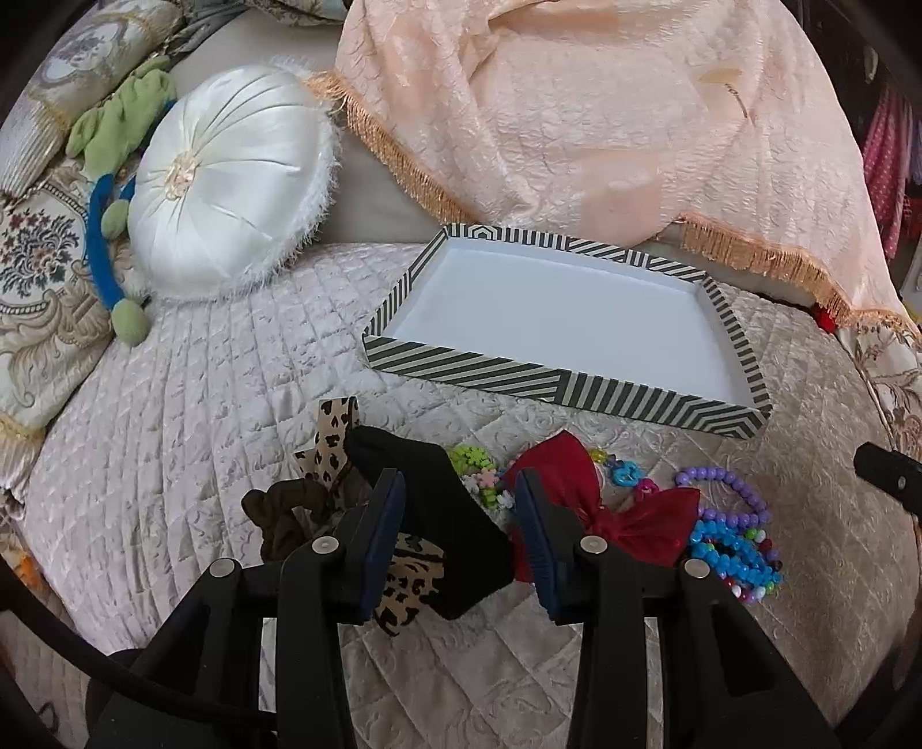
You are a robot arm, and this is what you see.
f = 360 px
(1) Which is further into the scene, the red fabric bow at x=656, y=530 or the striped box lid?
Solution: The striped box lid is the farther one.
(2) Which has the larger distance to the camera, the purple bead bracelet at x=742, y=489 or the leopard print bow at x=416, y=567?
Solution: Farther: the purple bead bracelet
